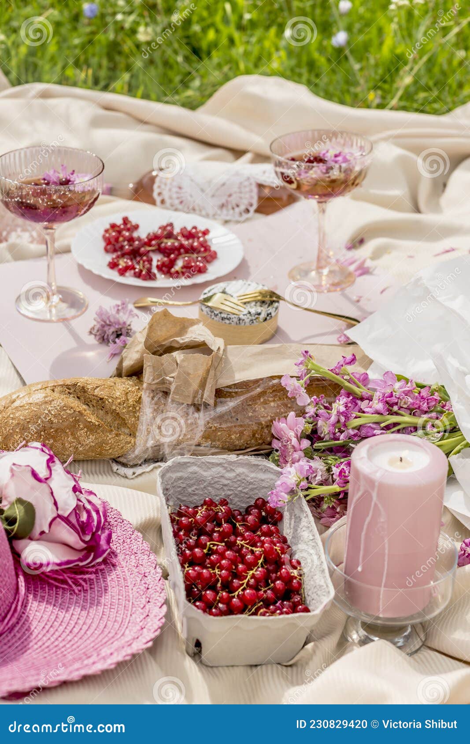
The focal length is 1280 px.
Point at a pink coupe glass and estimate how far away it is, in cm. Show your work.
Position in the image: (321, 184)
Endpoints: (320, 129), (324, 290)
Apparent size = sqrt((324 - 320)**2 + (290 - 129)**2) = 161 px
Physical size ~ 15.9 cm
Distance = focal length * physical size / apparent size = 1280 * 15.9 / 161 = 126.4 cm
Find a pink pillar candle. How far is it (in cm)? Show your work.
Position in the image: (393, 524)
Endpoints: (384, 616), (402, 434)
Apparent size = sqrt((402 - 384)**2 + (616 - 434)**2) = 183 px
Physical size ~ 12.4 cm
Distance = focal length * physical size / apparent size = 1280 * 12.4 / 183 = 86.7 cm
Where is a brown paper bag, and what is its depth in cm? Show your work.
Position in the image: (212, 390)
Endpoints: (118, 374), (368, 365)
Apparent size = sqrt((368 - 118)**2 + (374 - 365)**2) = 250 px
Physical size ~ 20.5 cm
Distance = focal length * physical size / apparent size = 1280 * 20.5 / 250 = 105.0 cm
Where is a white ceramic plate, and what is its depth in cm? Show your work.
Position in the image: (150, 223)
Endpoints: (72, 244), (241, 247)
Apparent size = sqrt((241 - 72)**2 + (247 - 244)**2) = 169 px
Physical size ~ 17.2 cm
Distance = focal length * physical size / apparent size = 1280 * 17.2 / 169 = 130.3 cm
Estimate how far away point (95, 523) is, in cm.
90.4
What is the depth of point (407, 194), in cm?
148.3
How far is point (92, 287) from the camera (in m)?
1.257
